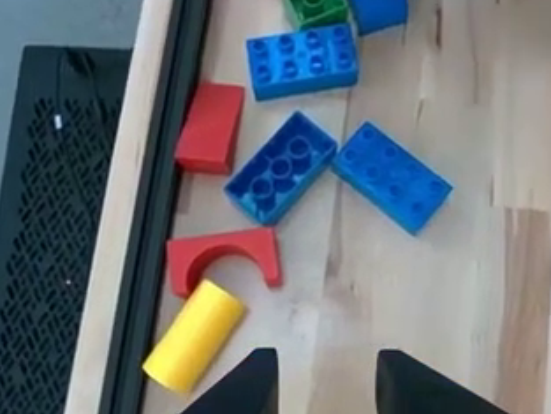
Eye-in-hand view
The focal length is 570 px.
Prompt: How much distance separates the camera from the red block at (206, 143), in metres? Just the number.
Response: 0.332

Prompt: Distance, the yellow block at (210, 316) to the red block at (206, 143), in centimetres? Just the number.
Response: 10.1

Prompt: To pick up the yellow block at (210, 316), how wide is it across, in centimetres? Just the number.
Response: 2.9

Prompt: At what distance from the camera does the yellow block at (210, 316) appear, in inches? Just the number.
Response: 12.2

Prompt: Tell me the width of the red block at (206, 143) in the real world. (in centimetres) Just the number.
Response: 3.1

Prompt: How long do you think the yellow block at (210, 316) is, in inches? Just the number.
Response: 2.4

